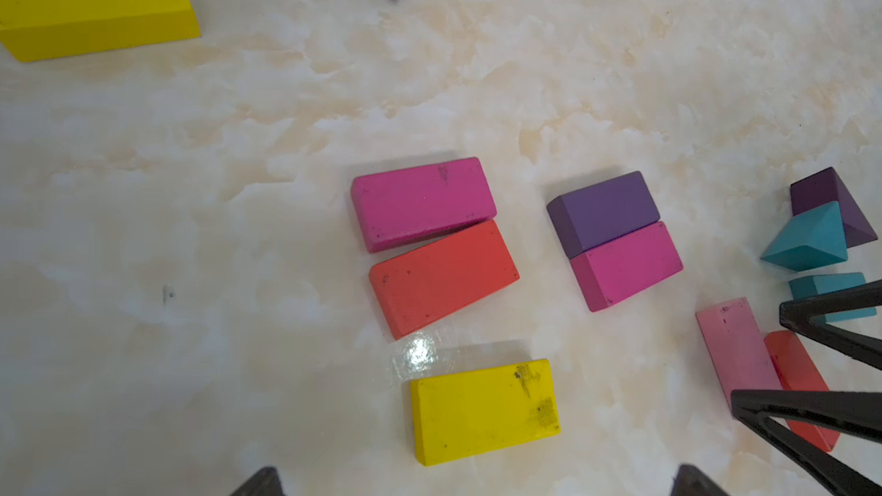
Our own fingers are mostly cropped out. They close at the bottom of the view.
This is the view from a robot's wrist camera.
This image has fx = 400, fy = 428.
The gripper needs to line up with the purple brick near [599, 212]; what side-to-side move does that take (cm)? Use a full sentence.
The left-right offset of the purple brick near [599, 212] with respect to the end effector is 6.3 centimeters to the right.
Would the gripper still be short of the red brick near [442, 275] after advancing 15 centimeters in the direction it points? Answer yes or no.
No
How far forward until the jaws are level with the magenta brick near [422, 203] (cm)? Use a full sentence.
Only counting the approach direction, the magenta brick near [422, 203] is forward of the fingertip plane by 10.4 centimeters.
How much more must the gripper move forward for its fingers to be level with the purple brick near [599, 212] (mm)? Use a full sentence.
The purple brick near [599, 212] lies ahead of the gripper tips, along the gripper axis, by 135 millimeters.
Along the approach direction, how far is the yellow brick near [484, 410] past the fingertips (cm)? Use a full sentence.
Measured along the approach axis, the fingertips are short of the yellow brick near [484, 410] by 5.6 centimeters.
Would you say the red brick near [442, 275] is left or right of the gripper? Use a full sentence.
To center on the red brick near [442, 275], the arm must translate left.
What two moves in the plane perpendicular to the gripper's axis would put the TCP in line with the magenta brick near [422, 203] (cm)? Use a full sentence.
To line the gripper up with the magenta brick near [422, 203] in its own frame, it should move 2.5 centimeters to the left and 3.2 centimeters up.
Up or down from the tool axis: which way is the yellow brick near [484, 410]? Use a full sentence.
In the gripper's frame, pointing straight at the yellow brick near [484, 410] requires the gripper to move down.
